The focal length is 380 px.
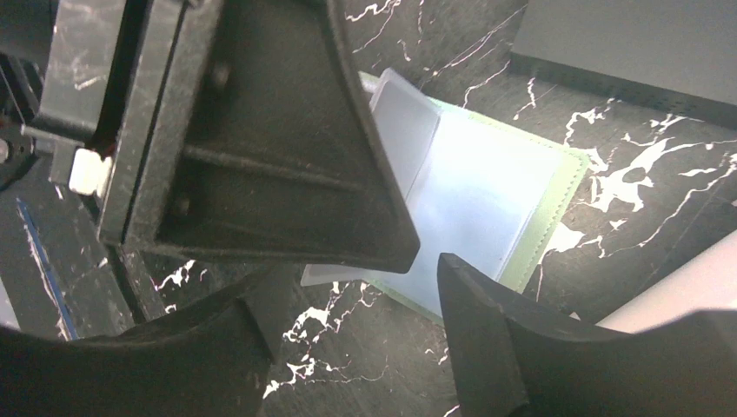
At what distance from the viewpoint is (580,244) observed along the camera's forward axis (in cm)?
17.4

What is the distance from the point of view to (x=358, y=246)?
115 mm

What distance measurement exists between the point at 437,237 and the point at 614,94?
103 mm

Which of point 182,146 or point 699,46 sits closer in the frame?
point 182,146

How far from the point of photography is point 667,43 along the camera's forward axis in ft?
0.47

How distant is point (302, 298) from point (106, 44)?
17.5cm

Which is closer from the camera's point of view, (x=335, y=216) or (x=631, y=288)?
(x=335, y=216)

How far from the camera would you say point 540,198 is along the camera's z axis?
0.590ft

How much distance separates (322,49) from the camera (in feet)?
0.28

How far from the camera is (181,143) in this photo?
0.07 metres

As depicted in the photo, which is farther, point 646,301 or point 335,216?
point 646,301

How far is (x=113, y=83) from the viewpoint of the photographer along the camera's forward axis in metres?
0.08

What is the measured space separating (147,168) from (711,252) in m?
0.20

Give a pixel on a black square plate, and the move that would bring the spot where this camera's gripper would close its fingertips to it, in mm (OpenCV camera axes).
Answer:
(634, 43), offset (112, -84, -3)

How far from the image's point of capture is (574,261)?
0.17 metres

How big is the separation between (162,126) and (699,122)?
0.20 metres

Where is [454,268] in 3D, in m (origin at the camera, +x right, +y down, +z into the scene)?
(0.027, 0.018, 0.119)

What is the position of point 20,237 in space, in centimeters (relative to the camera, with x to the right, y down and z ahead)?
(-30.0, 2.2, 32.1)
